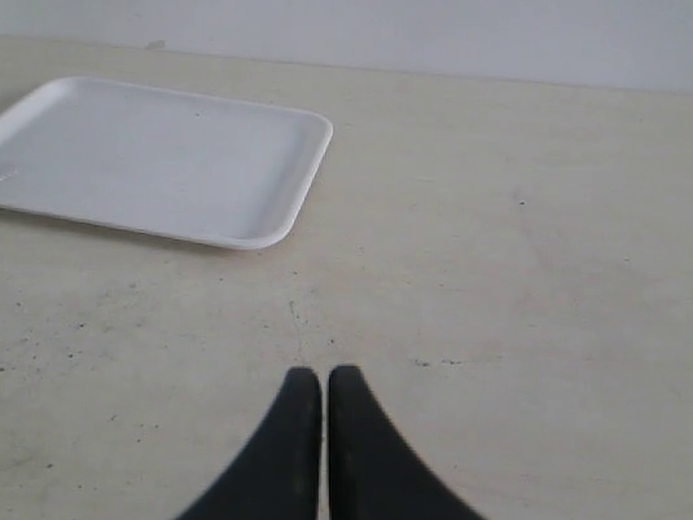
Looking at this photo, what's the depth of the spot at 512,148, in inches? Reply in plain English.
From the viewpoint of this photo, the spot at 512,148 is 21.3 in away.
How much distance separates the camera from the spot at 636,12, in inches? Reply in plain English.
The spot at 636,12 is at a depth of 23.4 in.
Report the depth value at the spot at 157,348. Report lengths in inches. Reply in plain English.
From where the picture was taken, the spot at 157,348 is about 13.3 in away.
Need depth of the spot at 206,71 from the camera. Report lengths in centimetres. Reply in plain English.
From where the picture was taken, the spot at 206,71 is about 62.5 cm away.
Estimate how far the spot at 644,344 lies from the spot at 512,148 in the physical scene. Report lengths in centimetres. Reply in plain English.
The actual distance between the spot at 512,148 and the spot at 644,344 is close to 22.6 cm.
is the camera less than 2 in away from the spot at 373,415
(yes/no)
no
